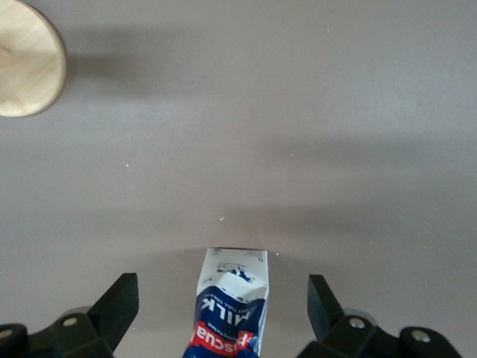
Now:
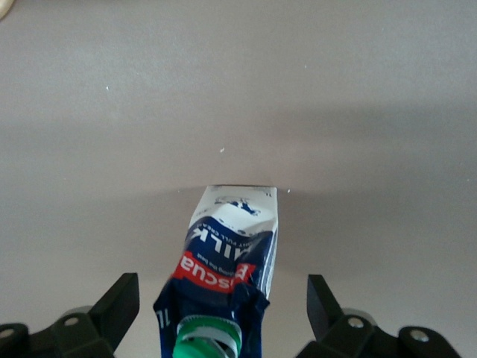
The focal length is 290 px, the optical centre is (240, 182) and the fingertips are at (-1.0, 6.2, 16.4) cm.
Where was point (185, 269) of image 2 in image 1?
[201, 337]
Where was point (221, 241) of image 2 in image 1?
[225, 308]
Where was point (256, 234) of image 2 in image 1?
[252, 301]
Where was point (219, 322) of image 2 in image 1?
out of view
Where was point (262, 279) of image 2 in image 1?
[258, 346]
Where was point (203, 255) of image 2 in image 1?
[212, 323]
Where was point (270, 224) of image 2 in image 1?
[262, 292]
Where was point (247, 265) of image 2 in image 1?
[246, 333]
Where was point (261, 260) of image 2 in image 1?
[257, 328]
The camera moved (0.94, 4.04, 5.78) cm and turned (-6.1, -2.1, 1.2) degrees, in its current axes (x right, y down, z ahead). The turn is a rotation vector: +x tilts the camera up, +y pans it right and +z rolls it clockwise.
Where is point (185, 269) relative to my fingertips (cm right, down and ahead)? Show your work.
Same point in image 1: (201, 337)
Lens distortion: small, but the shift is too small to rely on once the turn is undone
Estimated depth ≈ 15.3 cm
Right of the camera = (x − centre x) × depth / focal length = (185 − 240) × 15.3 / 290 = -2.9 cm
Down from the camera = (y − centre y) × depth / focal length = (269 − 182) × 15.3 / 290 = 4.6 cm
From the fingertips = (right, down, depth) − fingertips = (-2.9, 4.6, 15.3) − (-1.0, 6.2, 16.4) = (-1.9, -1.6, -1.1) cm
Between the fingers? maybe
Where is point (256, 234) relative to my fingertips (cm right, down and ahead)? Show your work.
Same point in image 1: (252, 301)
Lens distortion: small
Corrected for the turn = (252, 301) rotated by (6.1, 2.1, -1.2) degrees = (264, 266)
Parallax in y = 266 − 234 = 32 px
Pixels from centre = 266 − 182 = 84 px
Depth = (focal length × move down − pixels from centre × move ahead) / parallax = (290 × 4.04 − 84 × 5.78) / 32 = (1171.6 − 485.52) / 32 = 686.08 / 32 = 21.4 cm
Right of the camera = (x − centre x) × depth / focal length = (256 − 240) × 21.4 / 290 = 1.2 cm
Down from the camera = (y − centre y) × depth / focal length = (234 − 182) × 21.4 / 290 = 3.8 cm
From the fingertips = (right, down, depth) − fingertips = (1.2, 3.8, 21.4) − (-1.0, 6.2, 16.4) = (2.2, -2.4, 5.0) cm
Between the fingers? no
